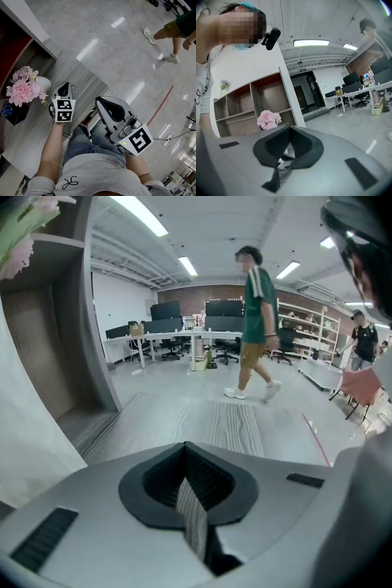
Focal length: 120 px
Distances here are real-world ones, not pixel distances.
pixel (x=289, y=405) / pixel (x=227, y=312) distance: 1.65 metres.
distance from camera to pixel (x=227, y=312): 1.63 metres.
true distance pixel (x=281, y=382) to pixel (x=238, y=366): 0.97 metres.
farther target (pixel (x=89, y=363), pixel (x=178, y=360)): Pixel (x=178, y=360).
